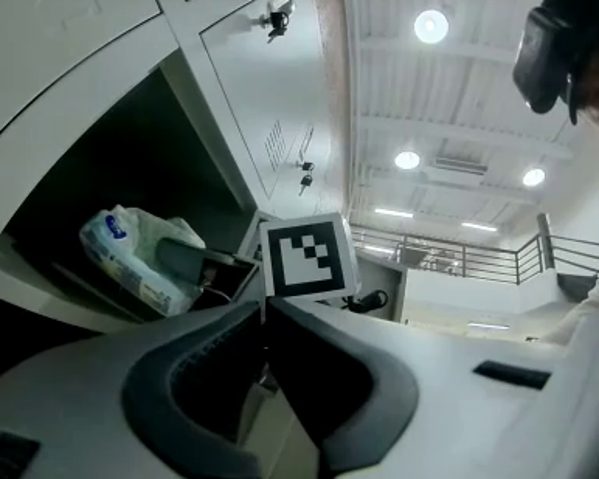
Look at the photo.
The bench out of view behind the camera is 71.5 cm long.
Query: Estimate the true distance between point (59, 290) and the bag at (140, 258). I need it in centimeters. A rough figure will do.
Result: ~9 centimetres.
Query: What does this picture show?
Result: A tilted view past dark gripper jaws shows pale lockers, one of them open with a plastic package inside, in a bright room with a high ceiling.
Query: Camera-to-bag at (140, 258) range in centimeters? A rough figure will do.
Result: ~21 centimetres.
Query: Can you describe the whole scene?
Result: A gripper with dark jaws is in front of a bank of pale lockers with keys hanging from their locks, and a plastic package sits in an open one. A square black-and-white marker is just beyond the jaws. Behind it, a large white room has round ceiling lights and an upper level with a railing.
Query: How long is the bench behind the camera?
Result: 71.5 cm
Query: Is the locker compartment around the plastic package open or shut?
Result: Open
